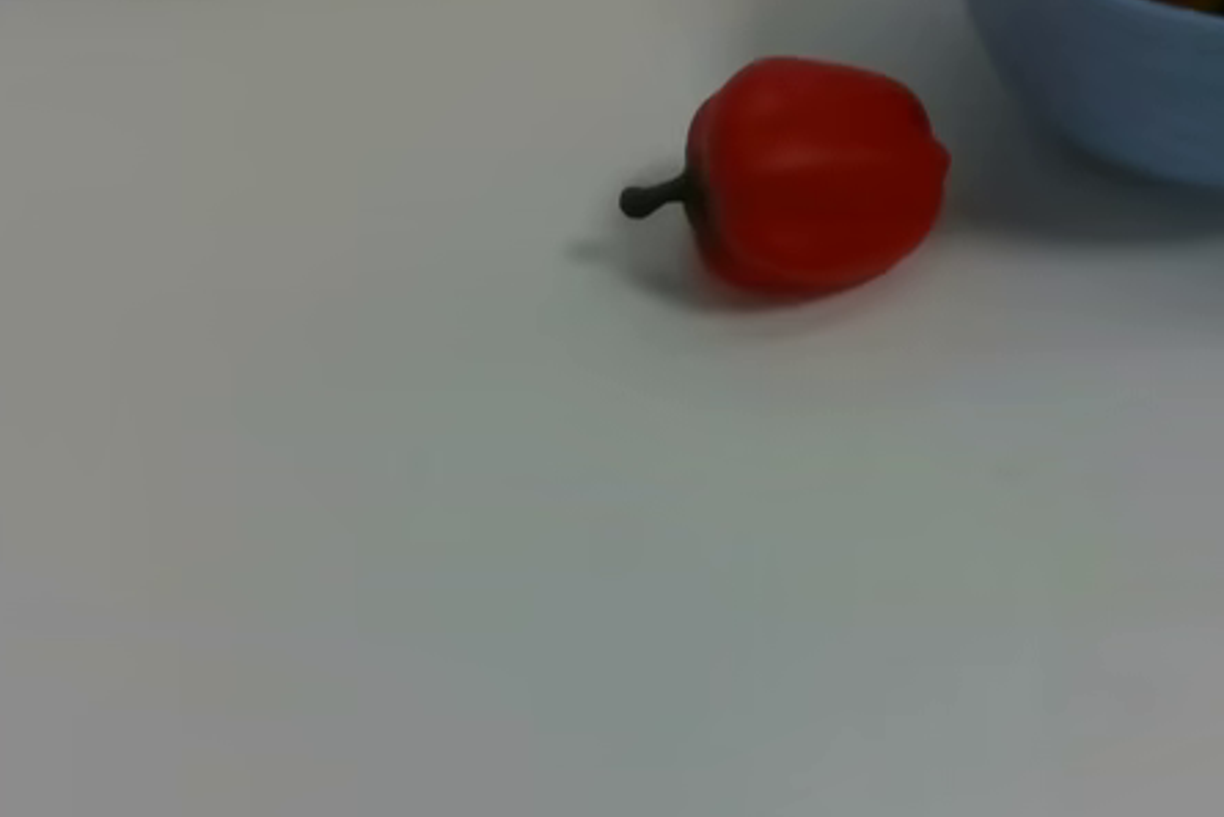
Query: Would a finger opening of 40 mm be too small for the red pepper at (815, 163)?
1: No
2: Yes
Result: 2
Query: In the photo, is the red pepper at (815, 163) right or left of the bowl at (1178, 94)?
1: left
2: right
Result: 1
